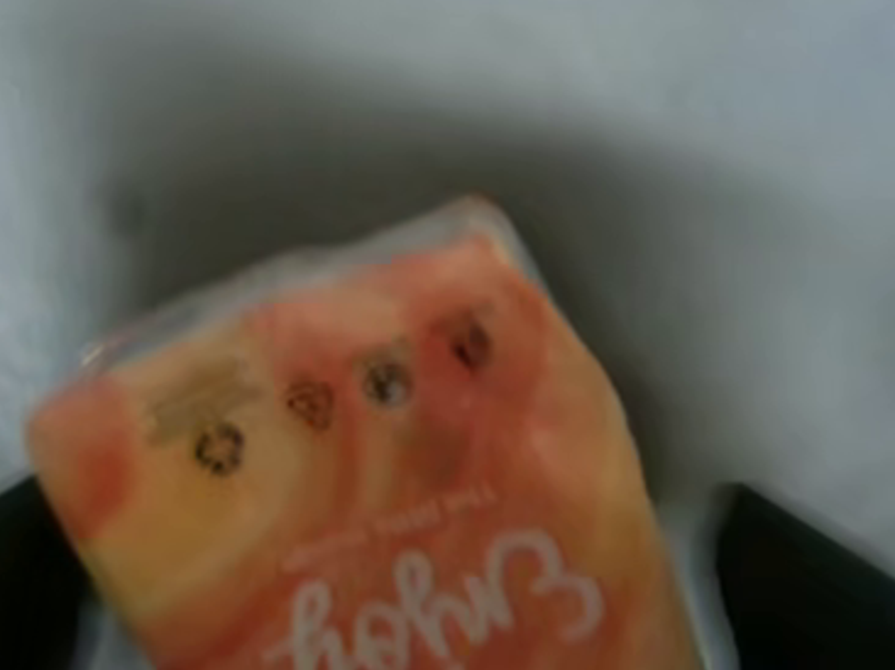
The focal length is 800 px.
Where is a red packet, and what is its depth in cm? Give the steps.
Position in the image: (338, 468)
Edges: (101, 587), (624, 422)
Span in pixels = √((624 - 101)² + (587 - 422)²) = 548 px
True span ≈ 5.1 cm
Distance = focal length · true span / span in pixels = 800 · 5.1 / 548 = 7.4 cm
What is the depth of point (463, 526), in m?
0.07
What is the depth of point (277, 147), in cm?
9.1
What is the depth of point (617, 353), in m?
0.10
